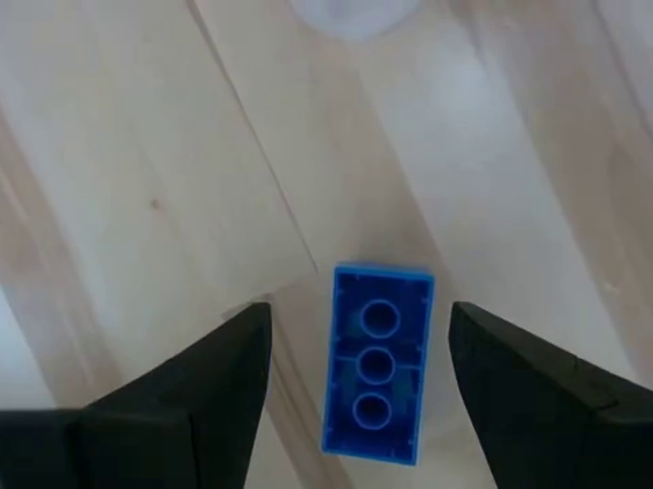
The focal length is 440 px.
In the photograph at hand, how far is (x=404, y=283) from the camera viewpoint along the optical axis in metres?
0.140

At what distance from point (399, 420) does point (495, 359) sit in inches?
2.77

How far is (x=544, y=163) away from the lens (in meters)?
0.152

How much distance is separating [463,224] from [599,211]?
0.148 feet

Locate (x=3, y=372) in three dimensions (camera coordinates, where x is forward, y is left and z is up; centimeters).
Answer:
(19.5, 14.6, -5.8)

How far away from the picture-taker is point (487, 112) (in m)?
0.153

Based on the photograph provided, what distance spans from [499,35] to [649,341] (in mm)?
117

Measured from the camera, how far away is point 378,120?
159 mm

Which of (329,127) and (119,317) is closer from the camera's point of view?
(329,127)

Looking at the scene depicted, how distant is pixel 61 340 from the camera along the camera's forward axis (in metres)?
0.189

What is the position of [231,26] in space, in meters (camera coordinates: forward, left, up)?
(0.165, 0.036, 0.082)

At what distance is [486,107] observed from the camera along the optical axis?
153 mm

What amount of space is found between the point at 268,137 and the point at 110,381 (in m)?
0.123

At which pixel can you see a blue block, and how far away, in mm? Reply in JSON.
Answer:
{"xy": [377, 359], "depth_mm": 144}

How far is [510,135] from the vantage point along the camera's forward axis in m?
0.153

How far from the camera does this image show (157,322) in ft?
0.592

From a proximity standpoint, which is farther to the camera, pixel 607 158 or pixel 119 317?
pixel 119 317

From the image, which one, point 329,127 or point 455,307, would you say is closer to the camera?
point 455,307
